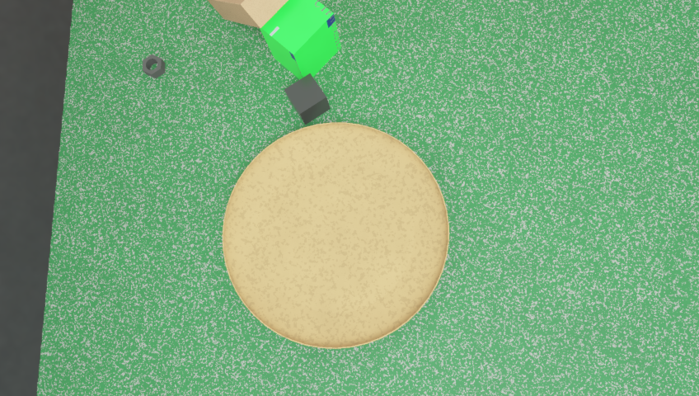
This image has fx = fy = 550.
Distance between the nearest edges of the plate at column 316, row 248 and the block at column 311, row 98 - 13 mm
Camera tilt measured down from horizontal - 76 degrees
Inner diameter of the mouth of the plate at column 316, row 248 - 269 mm
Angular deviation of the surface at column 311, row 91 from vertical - 90 degrees
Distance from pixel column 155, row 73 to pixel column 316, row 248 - 323 mm
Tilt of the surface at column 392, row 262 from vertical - 90 degrees
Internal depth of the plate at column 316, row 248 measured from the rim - 22 mm
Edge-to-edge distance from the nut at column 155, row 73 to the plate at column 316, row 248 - 189 mm
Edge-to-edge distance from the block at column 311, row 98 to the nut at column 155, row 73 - 180 mm
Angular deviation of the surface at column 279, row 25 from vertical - 90 degrees
